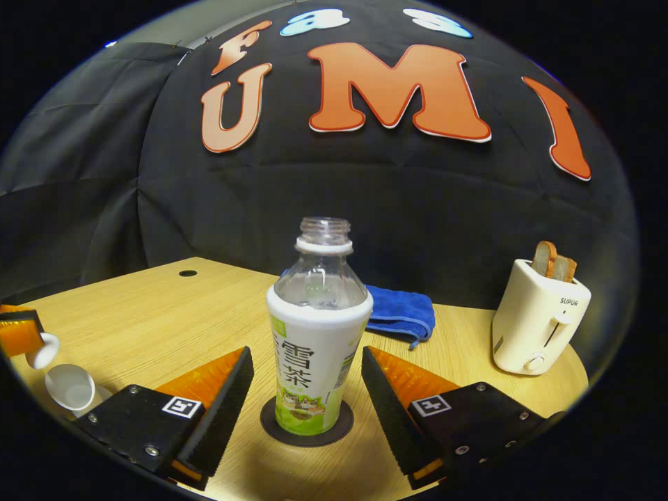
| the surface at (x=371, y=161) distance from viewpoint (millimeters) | 349 |
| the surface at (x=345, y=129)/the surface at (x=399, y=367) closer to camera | surface at (x=399, y=367) |
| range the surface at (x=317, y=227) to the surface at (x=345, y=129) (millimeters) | 335 |
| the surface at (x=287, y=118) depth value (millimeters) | 368 |
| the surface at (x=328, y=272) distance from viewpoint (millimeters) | 97 |
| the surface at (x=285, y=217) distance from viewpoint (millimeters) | 448 |
